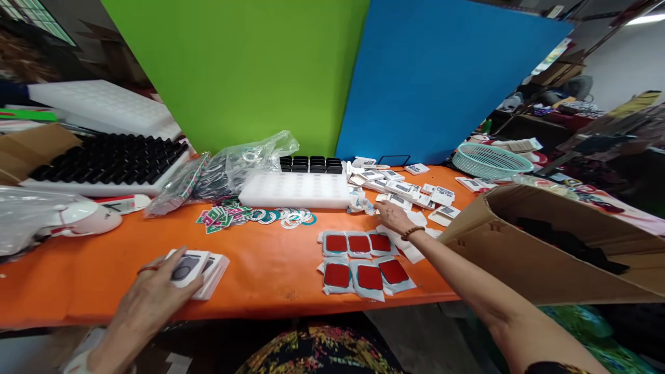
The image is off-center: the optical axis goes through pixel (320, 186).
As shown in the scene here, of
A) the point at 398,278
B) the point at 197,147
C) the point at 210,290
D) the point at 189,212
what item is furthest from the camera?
the point at 197,147

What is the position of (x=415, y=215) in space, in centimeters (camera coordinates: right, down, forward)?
(28.6, 11.7, 49.3)

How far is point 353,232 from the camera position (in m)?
0.47

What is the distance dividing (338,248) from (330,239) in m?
0.04

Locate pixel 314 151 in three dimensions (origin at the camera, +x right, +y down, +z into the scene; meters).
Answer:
(-0.022, -0.185, 0.665)

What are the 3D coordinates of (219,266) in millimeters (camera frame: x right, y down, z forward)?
(-216, 231, 353)

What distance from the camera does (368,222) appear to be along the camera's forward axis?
522 millimetres

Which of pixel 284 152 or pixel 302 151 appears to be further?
pixel 302 151

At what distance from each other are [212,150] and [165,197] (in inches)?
11.84

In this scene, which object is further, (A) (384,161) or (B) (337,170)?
(A) (384,161)

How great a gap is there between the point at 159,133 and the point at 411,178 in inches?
47.30

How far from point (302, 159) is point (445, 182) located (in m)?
0.66

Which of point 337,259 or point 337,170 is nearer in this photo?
point 337,259

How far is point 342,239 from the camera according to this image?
0.44 m

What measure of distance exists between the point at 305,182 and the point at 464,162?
86.4 centimetres

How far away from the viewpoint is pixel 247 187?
52.4cm

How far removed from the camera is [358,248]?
430 mm

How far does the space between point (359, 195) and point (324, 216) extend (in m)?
0.15

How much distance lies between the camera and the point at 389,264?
1.310 feet

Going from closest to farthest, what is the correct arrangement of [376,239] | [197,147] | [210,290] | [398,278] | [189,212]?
[210,290], [398,278], [376,239], [189,212], [197,147]

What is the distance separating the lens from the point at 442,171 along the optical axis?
2.723ft

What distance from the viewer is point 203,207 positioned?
1.730 ft

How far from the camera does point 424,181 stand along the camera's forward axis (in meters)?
0.75
